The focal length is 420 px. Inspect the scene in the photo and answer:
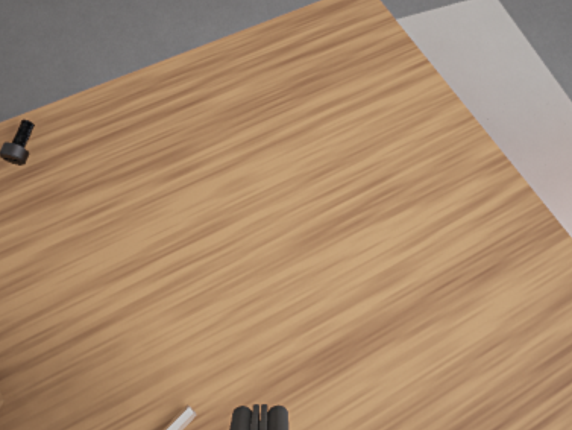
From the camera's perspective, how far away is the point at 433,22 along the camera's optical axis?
34.2 cm

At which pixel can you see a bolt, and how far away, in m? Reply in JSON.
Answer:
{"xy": [18, 145], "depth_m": 0.269}

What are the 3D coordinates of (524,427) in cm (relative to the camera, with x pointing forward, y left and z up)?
(22.4, -13.2, -11.8)

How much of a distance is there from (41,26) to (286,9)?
83.1 cm

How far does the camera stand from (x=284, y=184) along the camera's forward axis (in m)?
0.277

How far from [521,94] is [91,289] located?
12.95 inches

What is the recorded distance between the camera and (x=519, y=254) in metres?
0.265

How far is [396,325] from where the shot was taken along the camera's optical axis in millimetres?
243

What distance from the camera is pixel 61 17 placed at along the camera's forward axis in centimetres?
145.7

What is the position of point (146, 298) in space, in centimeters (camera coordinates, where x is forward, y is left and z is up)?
(24.3, 8.3, -5.0)

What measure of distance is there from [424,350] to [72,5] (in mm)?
1688

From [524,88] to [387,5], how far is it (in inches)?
55.20

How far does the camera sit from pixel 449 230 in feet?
0.883

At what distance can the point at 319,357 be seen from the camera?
0.234m

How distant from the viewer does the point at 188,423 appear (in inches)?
8.46
